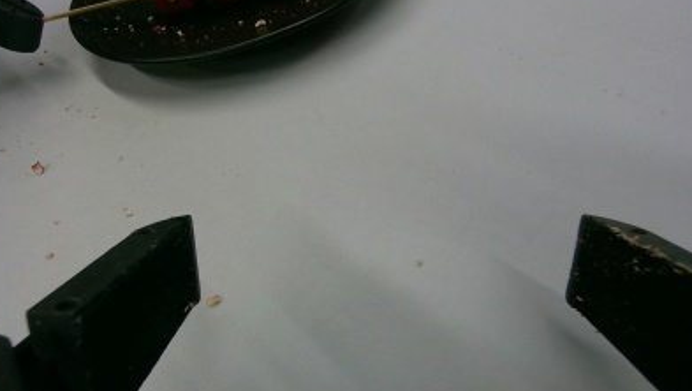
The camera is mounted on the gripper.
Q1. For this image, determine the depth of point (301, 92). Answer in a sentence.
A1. In this image, the depth of point (301, 92) is roughly 179 millimetres.

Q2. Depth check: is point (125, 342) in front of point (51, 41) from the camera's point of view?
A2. Yes

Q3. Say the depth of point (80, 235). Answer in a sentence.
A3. From the viewpoint of this photo, point (80, 235) is 154 millimetres away.

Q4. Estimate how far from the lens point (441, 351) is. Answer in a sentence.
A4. From the lens, point (441, 351) is about 107 millimetres away.

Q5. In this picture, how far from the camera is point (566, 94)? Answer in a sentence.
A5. Judging by eye, point (566, 94) is 151 millimetres from the camera.

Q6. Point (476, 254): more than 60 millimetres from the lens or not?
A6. Yes

